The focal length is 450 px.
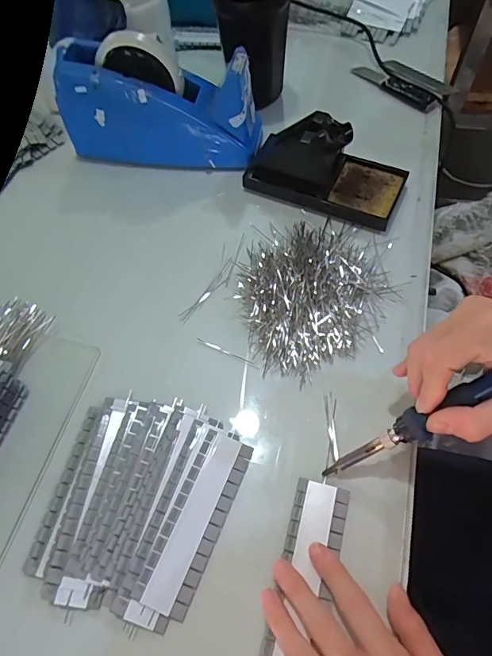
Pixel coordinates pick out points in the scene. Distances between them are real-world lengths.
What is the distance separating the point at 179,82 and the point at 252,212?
0.15 m

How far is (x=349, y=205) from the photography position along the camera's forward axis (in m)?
0.46

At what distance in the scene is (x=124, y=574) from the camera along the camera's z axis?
310mm

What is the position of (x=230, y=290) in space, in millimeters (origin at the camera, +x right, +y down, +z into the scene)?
(-15, -36, 429)

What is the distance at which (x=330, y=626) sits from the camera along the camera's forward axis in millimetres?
279

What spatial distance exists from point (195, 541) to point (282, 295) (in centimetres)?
21.6

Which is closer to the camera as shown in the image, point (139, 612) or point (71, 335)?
point (139, 612)

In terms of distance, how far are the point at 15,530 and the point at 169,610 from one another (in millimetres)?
134

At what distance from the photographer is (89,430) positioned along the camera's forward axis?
370 millimetres

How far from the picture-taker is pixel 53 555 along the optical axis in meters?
0.32

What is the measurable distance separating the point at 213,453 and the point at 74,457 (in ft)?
0.37

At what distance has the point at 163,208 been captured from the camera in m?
0.49

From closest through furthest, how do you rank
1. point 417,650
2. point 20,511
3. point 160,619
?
point 417,650 < point 160,619 < point 20,511

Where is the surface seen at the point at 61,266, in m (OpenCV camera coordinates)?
(-0.187, -0.062, 0.455)

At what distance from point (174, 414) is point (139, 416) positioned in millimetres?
29

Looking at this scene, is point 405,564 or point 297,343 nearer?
point 405,564

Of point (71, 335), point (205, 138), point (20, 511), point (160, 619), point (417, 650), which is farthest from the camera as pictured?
point (205, 138)

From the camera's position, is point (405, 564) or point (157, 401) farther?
point (157, 401)

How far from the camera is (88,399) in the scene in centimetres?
38.6

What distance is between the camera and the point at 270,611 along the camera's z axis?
11.47 inches

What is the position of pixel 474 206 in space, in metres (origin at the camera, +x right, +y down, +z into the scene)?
(0.456, -0.242, 0.896)

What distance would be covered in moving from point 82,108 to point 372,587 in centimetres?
51.1

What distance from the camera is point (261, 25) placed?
47.7cm
